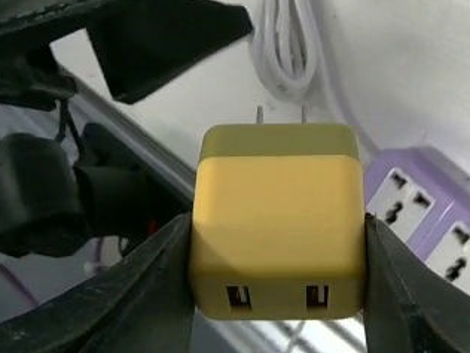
- How far should the jaws open to grab the yellow plug adapter at 277,249? Tell me briefly.
- roughly 40 millimetres
